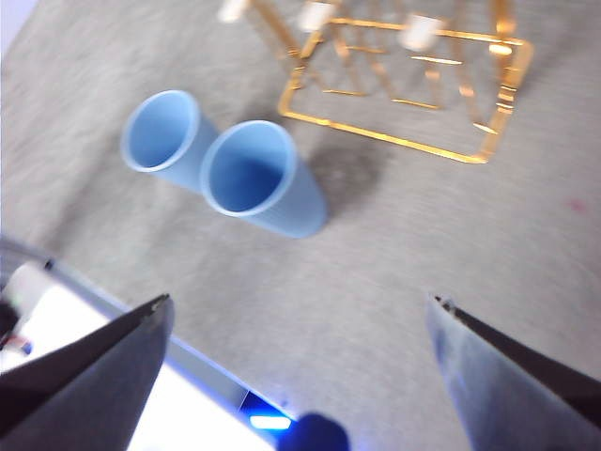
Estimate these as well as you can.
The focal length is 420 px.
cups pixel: (159, 132)
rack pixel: (394, 140)
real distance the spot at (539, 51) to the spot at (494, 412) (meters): 0.385
